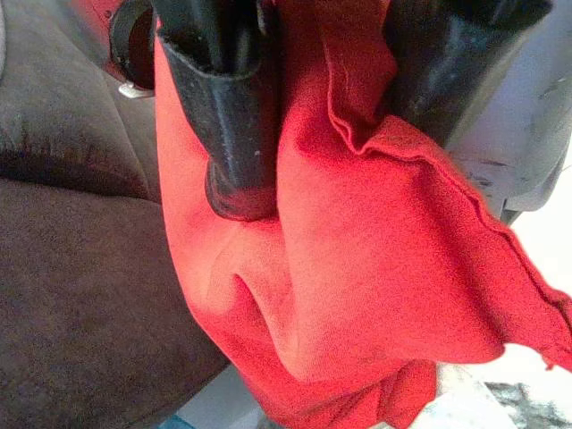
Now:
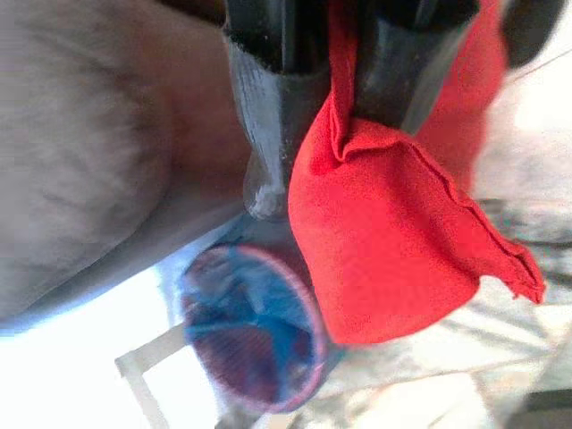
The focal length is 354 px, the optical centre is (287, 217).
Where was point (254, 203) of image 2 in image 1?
moved
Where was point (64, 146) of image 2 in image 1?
out of view
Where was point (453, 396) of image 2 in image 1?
out of view
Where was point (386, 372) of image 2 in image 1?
out of view
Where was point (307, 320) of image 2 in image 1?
out of view
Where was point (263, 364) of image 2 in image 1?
out of view
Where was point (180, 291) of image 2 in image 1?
out of view
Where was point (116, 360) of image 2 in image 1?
out of view
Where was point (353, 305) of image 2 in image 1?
moved
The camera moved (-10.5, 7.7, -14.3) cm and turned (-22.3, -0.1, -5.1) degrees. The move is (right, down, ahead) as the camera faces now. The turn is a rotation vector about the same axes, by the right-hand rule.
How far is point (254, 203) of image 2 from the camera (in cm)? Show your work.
In image 1: it moved, so can't triangulate
Depth ~ 8.9 cm
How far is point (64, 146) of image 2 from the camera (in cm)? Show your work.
In image 1: out of view, so can't triangulate
Depth ~ 21.0 cm
